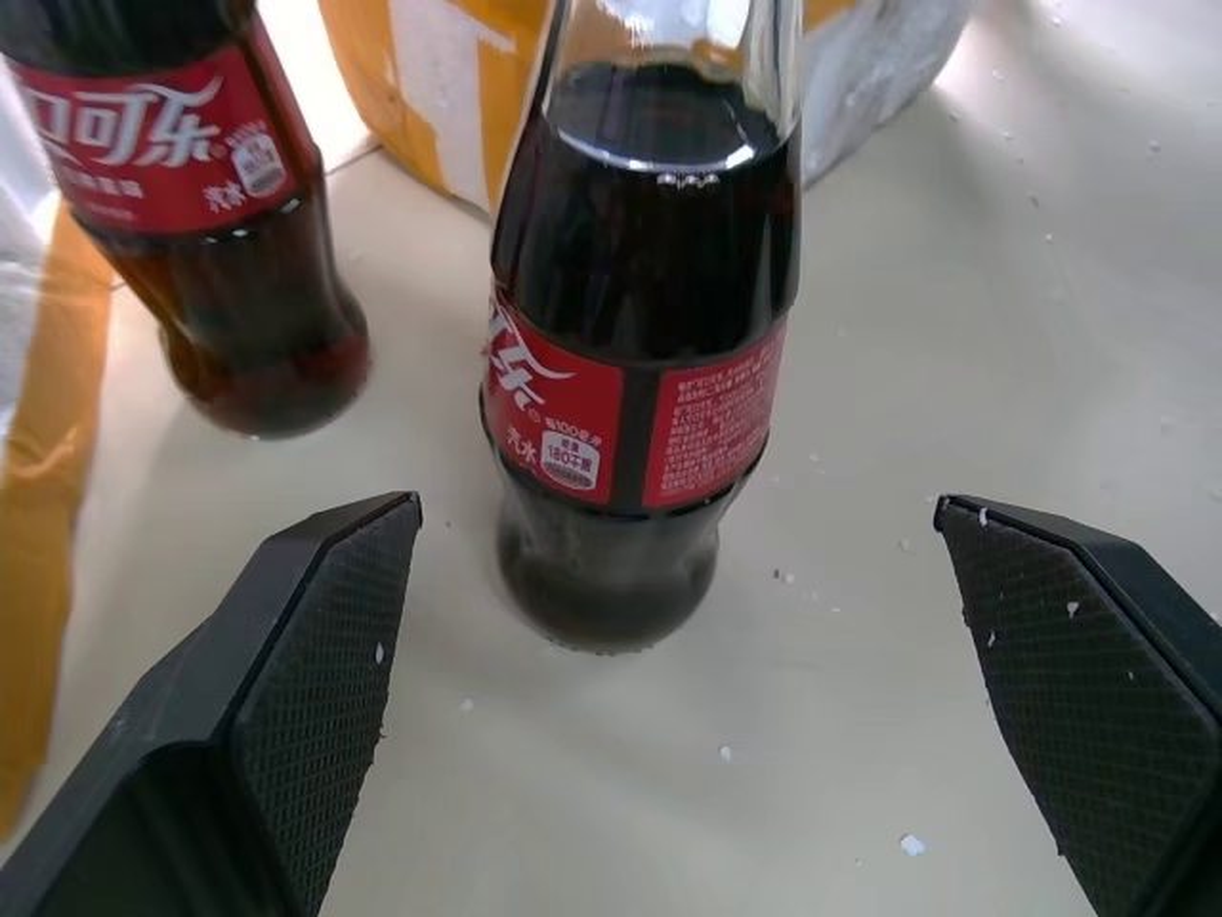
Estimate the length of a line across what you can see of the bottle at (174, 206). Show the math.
Actual size ≈ 5.1 cm
Edge pixels: (95, 240), (313, 147)
Size in the image = √((313 − 95)² + (240 − 147)²) = 237 px
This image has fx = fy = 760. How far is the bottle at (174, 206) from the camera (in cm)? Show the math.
Distance from the camera = focal length × actual size / size in the image = 760 × 5.1 / 237 = 16.4 cm
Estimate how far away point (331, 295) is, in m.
0.205
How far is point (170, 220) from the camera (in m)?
0.157
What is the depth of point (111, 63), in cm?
13.4
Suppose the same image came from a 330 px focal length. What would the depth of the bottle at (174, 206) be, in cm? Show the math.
Distance from the camera = focal length × actual size / size in the image = 330 × 5.1 / 237 = 7.1 cm
